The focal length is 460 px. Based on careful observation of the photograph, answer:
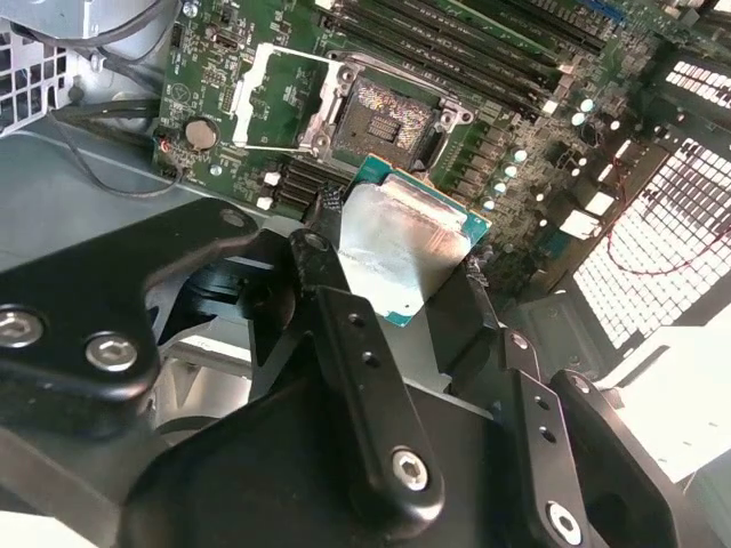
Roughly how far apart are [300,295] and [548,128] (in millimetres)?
269

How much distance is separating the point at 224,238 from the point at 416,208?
0.063 meters

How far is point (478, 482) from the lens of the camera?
73 mm

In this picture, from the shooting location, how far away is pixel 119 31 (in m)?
0.221

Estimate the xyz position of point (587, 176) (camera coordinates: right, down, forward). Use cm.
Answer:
(15.6, -6.7, 31.4)

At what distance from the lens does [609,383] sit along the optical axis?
0.827 feet

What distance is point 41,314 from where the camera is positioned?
62mm

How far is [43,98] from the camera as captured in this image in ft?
0.918

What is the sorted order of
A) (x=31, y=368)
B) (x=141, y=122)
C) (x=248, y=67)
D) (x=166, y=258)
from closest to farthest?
(x=31, y=368) < (x=166, y=258) < (x=248, y=67) < (x=141, y=122)

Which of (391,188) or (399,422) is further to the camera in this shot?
(391,188)

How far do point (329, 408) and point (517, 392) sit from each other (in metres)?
0.042

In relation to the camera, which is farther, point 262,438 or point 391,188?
point 391,188

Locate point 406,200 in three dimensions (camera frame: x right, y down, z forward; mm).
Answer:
(13, -22, 138)

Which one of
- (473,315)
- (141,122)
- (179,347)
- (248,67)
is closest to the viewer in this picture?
(473,315)

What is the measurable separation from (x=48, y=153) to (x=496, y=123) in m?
0.298

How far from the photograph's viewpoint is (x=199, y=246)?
90mm

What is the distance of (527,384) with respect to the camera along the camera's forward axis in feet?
0.314

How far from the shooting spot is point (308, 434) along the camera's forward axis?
6.8 centimetres

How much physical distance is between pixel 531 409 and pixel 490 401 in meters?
0.012

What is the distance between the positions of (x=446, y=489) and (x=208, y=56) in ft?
0.958

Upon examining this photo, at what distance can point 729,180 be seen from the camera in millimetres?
236

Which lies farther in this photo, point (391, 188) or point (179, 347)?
point (179, 347)

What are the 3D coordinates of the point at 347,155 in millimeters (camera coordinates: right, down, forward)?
(-11, -80, 314)
